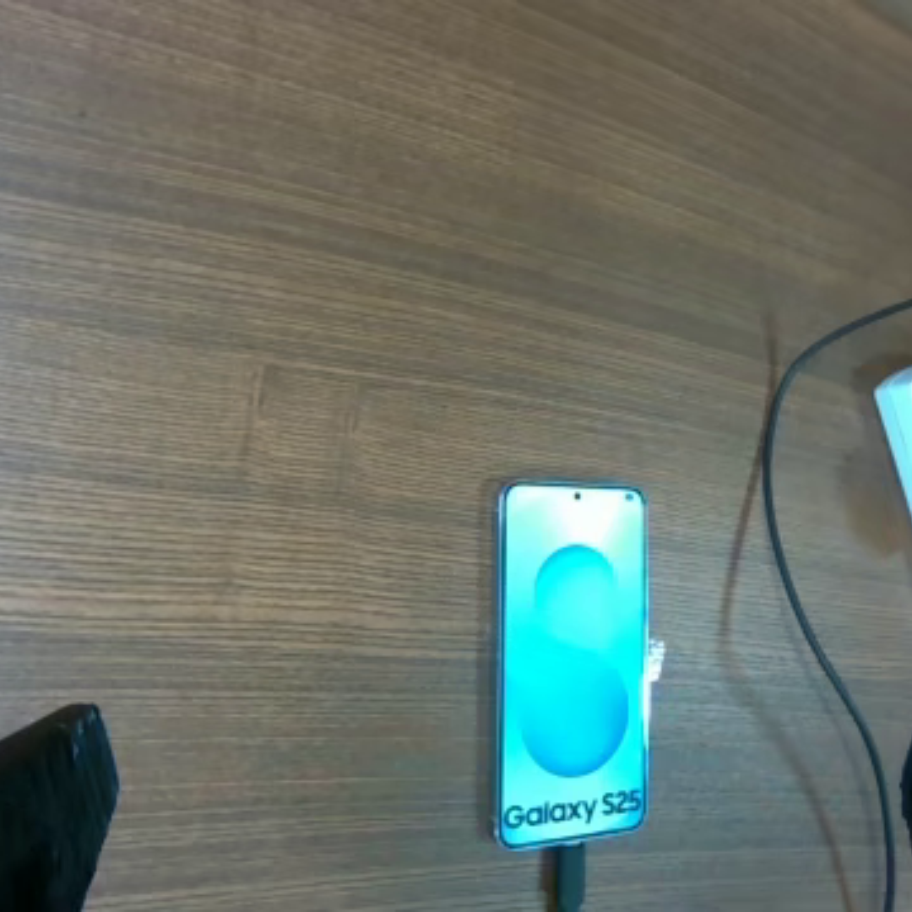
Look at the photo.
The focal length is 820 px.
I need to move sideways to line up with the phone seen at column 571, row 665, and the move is 22 mm right.
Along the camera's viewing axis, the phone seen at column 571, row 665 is 342 mm out.
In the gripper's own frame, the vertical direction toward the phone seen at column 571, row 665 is down.
